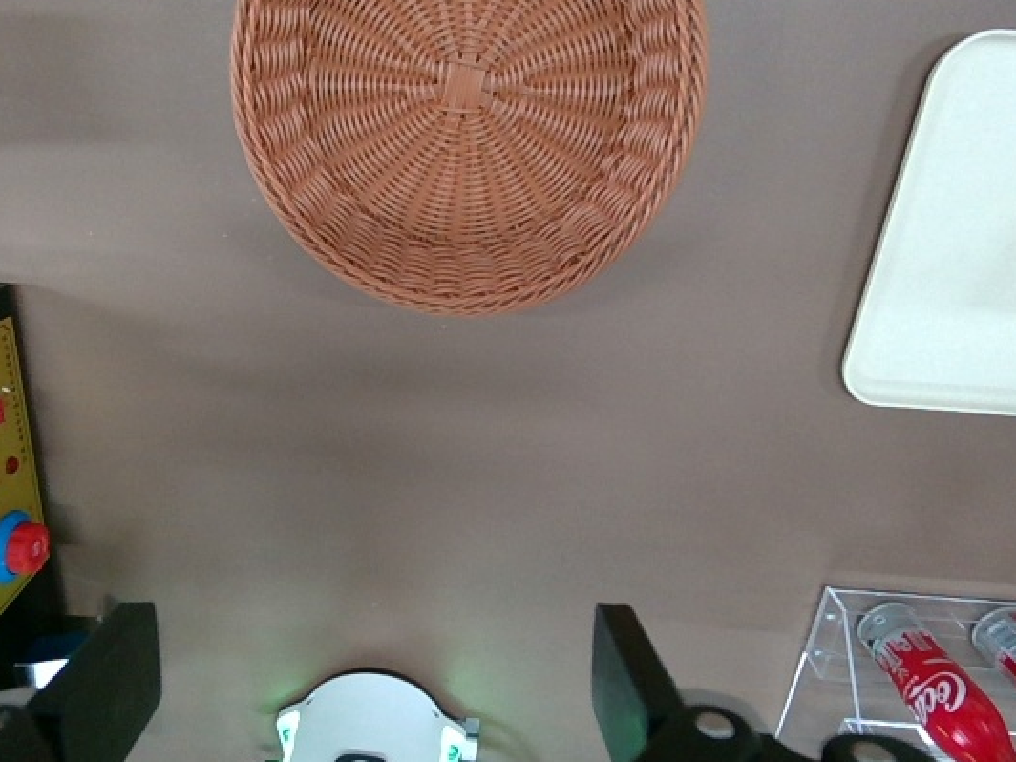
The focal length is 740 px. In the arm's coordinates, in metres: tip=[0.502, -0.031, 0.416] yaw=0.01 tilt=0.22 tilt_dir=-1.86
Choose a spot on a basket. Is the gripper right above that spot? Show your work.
Basket: at (468, 92)
Going straight down, the gripper lands at: (451, 251)
Gap right in the image ≈ 0.011 m
Gap up in the image ≈ 0.107 m
Image right, in the arm's axes = (cos(yaw), sin(yaw)) = (cos(0.01), sin(0.01)) = (1.000, 0.010)
Image up, in the arm's axes = (-sin(yaw), cos(yaw)) = (-0.010, 1.000)
Move = gap right × image right + gap up × image up = 0.011 × (1.000, 0.010) + 0.107 × (-0.010, 1.000) = (0.010, 0.107) m
Goal = tip + move = (0.502, -0.031) + (0.010, 0.107) = (0.512, 0.076) m
Distance to move = √(0.010² + 0.107²) = 0.107 m
Lined up (within 0.02 m)? 0.107 ≥ 0.02, so no
